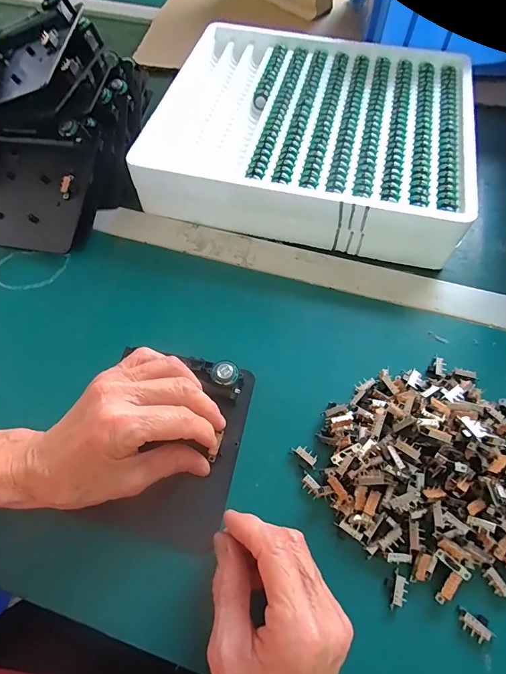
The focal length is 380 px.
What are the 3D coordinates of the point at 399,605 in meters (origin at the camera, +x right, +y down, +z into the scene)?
(0.089, 0.164, 0.226)

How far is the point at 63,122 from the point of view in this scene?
356 mm

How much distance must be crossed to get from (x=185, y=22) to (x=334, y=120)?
38.9cm

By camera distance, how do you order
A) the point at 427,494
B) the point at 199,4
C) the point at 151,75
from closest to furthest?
the point at 427,494, the point at 151,75, the point at 199,4

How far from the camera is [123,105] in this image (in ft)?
1.392

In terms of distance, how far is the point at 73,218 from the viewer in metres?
0.368

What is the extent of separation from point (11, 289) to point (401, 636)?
408 millimetres

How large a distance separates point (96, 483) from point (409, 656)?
0.211 meters

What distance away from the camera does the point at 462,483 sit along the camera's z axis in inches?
9.69

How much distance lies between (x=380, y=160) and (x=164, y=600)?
16.17 inches

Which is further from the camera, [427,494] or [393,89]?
[393,89]

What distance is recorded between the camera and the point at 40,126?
0.365 m

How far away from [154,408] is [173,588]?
0.400 ft

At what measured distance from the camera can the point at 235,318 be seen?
1.146 ft

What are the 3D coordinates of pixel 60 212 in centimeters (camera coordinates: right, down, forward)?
(-18.9, -12.2, 36.8)

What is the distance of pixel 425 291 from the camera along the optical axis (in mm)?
352

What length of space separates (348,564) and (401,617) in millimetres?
40

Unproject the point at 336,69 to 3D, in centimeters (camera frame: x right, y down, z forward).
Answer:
(9.9, -31.7, 45.8)

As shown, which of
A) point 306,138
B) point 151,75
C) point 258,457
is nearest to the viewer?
point 258,457

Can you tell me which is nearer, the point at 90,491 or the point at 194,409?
the point at 90,491

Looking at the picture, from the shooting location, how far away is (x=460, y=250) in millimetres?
388

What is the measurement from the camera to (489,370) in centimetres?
31.2

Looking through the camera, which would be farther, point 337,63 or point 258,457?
point 337,63
